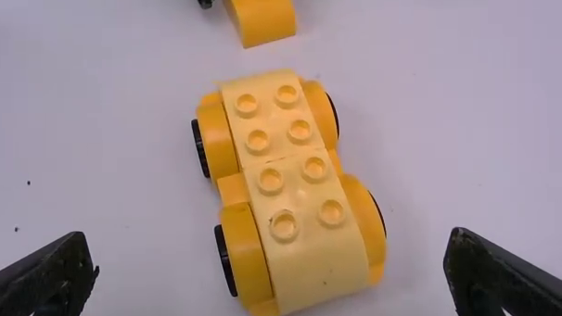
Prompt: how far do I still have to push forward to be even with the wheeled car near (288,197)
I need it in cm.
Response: 2.9 centimeters more.

